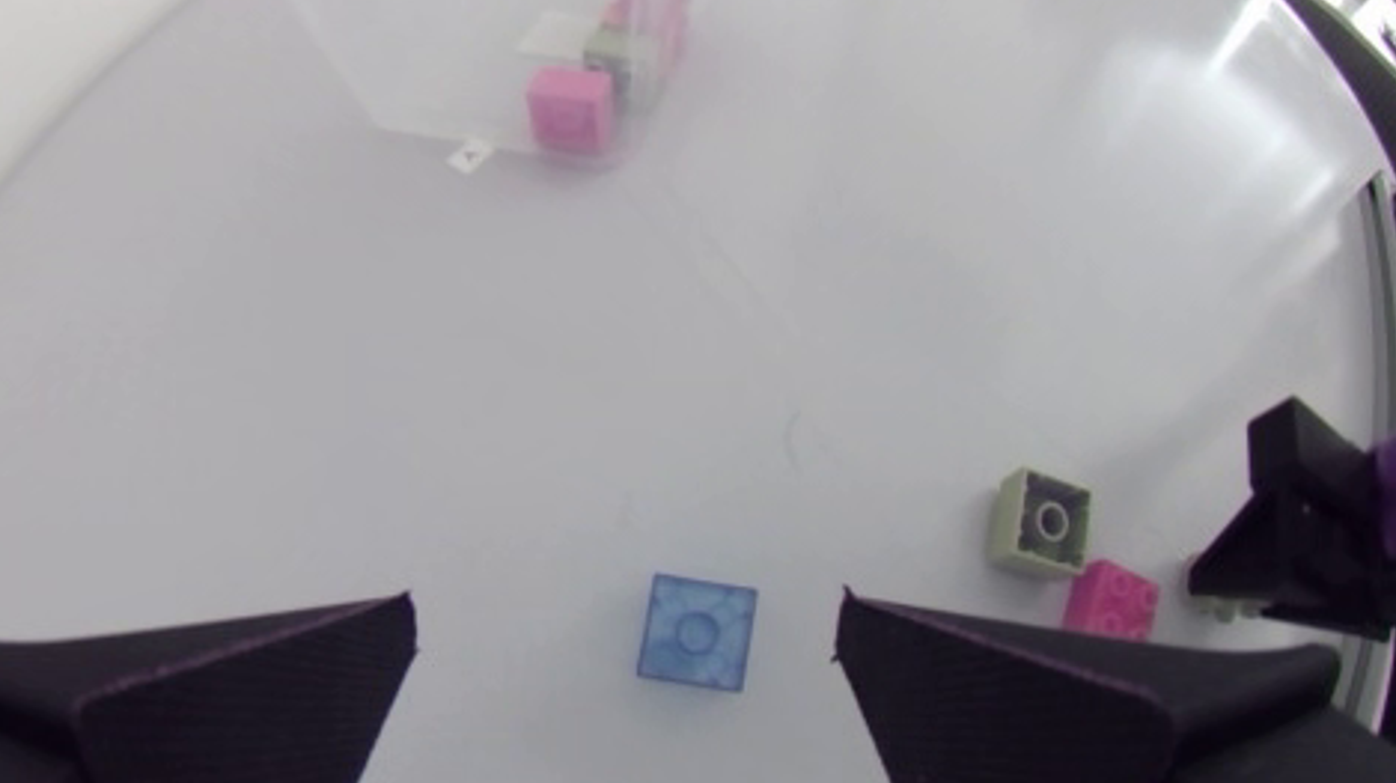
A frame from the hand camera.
> Could you tell me the width of the translucent blue brick at column 700, row 611, in centimetres? Digits only.
3.0
> What's the camera's distance to the translucent blue brick at column 700, row 611, in centimetres? Digits only.
19.2
